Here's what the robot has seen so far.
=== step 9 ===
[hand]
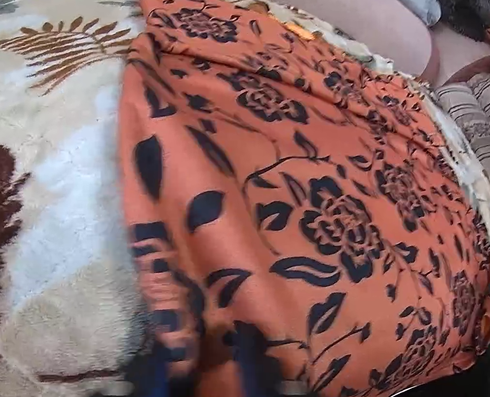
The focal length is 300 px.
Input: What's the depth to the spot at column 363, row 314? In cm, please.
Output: Approximately 15.9 centimeters.
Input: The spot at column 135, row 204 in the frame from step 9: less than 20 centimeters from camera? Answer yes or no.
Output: Yes.
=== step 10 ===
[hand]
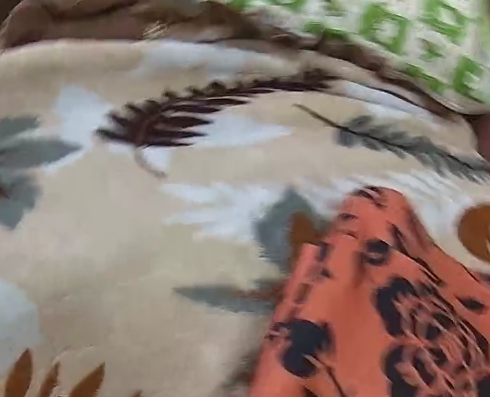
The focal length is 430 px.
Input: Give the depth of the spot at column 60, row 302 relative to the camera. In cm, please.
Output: Approximately 17.6 centimeters.
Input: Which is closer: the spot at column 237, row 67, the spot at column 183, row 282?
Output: The spot at column 183, row 282.
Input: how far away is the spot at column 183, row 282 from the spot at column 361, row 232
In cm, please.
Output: Approximately 9.3 centimeters.
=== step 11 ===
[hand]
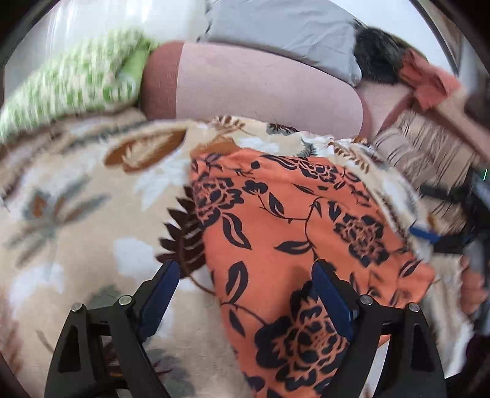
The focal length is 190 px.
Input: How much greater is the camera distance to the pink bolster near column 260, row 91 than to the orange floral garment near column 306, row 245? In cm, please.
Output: Approximately 26.5 centimeters.
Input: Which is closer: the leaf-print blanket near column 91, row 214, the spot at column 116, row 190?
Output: The leaf-print blanket near column 91, row 214.
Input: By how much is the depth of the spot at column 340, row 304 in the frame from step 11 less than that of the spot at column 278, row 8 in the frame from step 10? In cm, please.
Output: 29.9 centimeters.
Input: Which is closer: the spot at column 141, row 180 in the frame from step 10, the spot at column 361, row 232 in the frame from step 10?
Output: The spot at column 361, row 232 in the frame from step 10.
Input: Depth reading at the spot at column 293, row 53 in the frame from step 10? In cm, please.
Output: Approximately 36.0 centimeters.
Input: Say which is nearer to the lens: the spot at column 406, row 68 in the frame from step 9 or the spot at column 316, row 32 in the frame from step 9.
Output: The spot at column 316, row 32 in the frame from step 9.
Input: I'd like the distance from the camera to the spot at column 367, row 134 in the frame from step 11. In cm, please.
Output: Approximately 58.6 centimeters.
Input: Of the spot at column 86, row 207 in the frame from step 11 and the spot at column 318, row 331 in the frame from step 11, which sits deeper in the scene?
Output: The spot at column 86, row 207 in the frame from step 11.
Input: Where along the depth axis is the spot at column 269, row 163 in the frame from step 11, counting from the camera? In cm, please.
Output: Approximately 22.7 centimeters.
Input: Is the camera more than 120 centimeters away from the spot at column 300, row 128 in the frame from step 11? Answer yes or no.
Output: No.
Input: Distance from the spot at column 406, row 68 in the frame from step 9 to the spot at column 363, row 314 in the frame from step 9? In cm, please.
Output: Approximately 91.8 centimeters.
